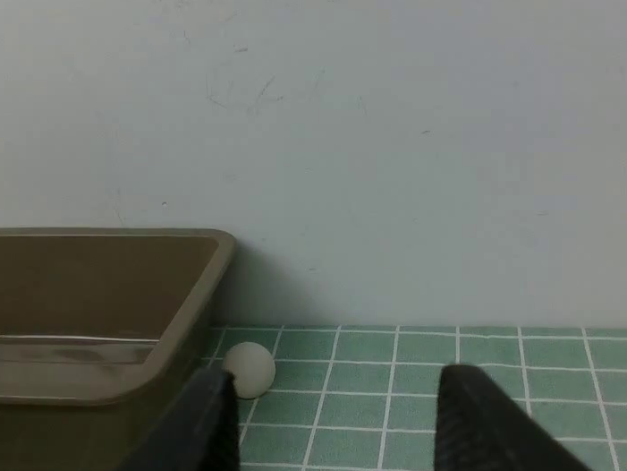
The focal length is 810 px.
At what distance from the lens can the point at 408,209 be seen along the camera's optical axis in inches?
25.21

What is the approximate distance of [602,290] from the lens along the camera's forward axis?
649 millimetres

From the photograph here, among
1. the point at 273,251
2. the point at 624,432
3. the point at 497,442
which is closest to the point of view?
the point at 497,442

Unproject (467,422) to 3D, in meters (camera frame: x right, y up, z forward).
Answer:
(0.019, -0.023, 0.099)

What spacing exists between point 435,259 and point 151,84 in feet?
0.864

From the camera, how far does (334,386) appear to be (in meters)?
0.616

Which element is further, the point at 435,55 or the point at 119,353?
the point at 119,353

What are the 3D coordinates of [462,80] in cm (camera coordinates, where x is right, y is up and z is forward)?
(10.8, 11.3, 58.7)

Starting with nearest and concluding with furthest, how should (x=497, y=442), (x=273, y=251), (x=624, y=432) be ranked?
(x=497, y=442), (x=624, y=432), (x=273, y=251)

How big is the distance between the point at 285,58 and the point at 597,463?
349mm

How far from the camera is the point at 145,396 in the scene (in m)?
0.504

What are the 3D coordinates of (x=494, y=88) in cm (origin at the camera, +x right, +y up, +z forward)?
(13.1, 10.7, 58.7)

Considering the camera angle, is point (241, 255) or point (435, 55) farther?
point (241, 255)

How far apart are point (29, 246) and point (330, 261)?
0.252 metres

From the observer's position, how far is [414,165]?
62.3cm

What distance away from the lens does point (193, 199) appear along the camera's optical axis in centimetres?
66.3

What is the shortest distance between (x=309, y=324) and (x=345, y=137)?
17.5 cm

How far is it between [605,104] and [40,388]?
1.393 feet

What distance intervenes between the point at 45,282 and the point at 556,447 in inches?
25.62

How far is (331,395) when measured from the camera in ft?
1.989

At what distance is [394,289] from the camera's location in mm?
675

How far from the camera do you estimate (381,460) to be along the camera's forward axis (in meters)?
0.536

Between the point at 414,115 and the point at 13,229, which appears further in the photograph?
the point at 13,229
